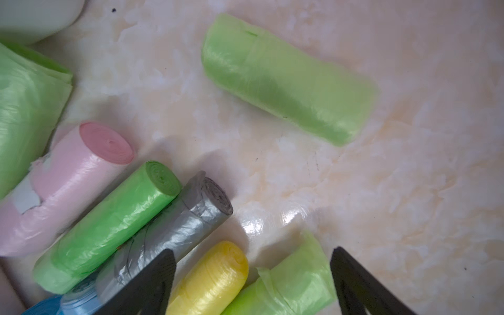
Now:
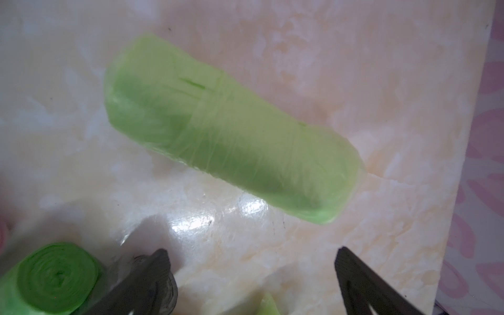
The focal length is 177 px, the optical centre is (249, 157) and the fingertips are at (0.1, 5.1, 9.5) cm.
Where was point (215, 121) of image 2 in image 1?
[263, 55]
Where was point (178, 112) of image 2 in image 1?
[242, 50]
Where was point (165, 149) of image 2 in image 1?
[230, 85]
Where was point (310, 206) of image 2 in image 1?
[330, 126]
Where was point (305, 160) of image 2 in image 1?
[324, 90]
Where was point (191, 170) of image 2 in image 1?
[243, 116]
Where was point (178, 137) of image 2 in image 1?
[241, 68]
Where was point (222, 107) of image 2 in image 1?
[267, 47]
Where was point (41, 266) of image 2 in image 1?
[154, 169]
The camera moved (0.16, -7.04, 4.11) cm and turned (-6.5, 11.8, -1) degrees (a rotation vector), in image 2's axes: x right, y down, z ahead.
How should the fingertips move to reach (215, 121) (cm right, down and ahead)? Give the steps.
Match in image 1: (263, 55)
Lens distortion: small
With the camera's turn undone = (263, 55) rotated by (6.5, -11.8, 1) degrees = (228, 26)
Parallax in y = 26 - 121 = -95 px
Pixels from centre = 26 - 157 = -131 px
Depth = (focal length · move down - pixels from centre · move ahead) / parallax = (177 · (-7.04) - (-131) · 4.11) / (-95) = (-1246.08 - (-538.41)) / (-95) = -707.67 / (-95) = 7.4 cm
Right of the camera = (x - centre x) · depth / focal length = (215 - 249) · 7.4 / 177 = -1.4 cm
Down from the camera = (y - centre y) · depth / focal length = (121 - 157) · 7.4 / 177 = -1.5 cm
From the fingertips = (right, down, depth) - fingertips = (-1.4, -1.5, 7.4) - (0.1, 5.1, 9.5) = (-1.5, -6.6, -2.1) cm
Would closing now pinch that exact spot? no
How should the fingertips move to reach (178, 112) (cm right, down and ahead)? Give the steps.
Match in image 1: (242, 50)
Lens distortion: small, but non-square pixels can throw off triangulation
Estimated depth ≈ 7.7 cm
Right of the camera ≈ -3.1 cm
Down from the camera ≈ -1.8 cm
From the fingertips = (right, down, depth) - fingertips = (-3.1, -1.8, 7.7) - (0.1, 5.1, 9.5) = (-3.2, -6.9, -1.8) cm
Would closing now pinch that exact spot? no
